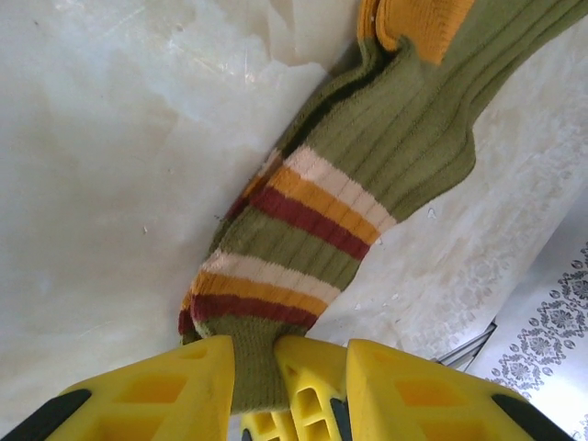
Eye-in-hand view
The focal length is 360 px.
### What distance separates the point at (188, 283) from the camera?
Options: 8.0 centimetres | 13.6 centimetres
13.6 centimetres

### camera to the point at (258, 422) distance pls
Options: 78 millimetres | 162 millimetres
162 millimetres

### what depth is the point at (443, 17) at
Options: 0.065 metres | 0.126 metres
0.126 metres

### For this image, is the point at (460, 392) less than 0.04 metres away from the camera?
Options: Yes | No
No

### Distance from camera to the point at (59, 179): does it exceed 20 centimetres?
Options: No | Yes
No

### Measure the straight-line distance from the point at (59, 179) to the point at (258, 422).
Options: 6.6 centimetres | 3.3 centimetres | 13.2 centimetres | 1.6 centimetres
13.2 centimetres

